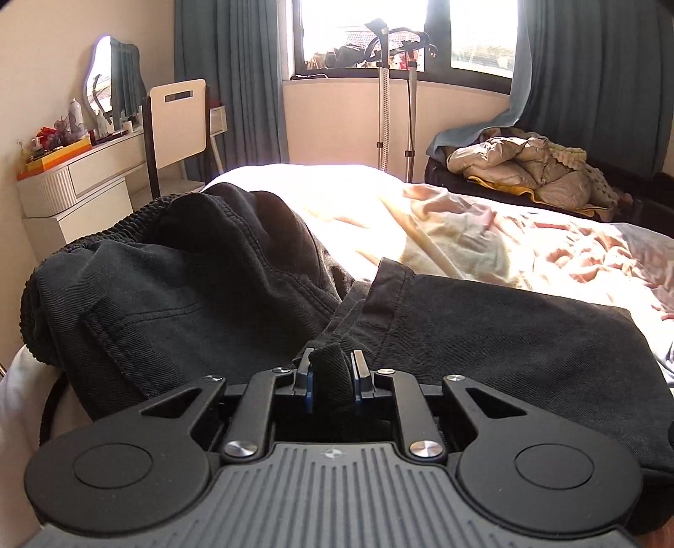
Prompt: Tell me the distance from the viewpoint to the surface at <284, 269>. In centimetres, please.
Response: Approx. 27.1 cm.

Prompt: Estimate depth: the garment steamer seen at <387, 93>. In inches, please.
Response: Approx. 46.5 in.

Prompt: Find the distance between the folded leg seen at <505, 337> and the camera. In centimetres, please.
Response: Approx. 22.1 cm.

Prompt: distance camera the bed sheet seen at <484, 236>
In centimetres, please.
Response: Approx. 41.7 cm.

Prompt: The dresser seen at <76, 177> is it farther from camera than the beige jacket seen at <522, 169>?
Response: No.

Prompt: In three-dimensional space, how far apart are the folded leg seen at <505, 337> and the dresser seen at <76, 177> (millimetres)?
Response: Approx. 1212 mm.

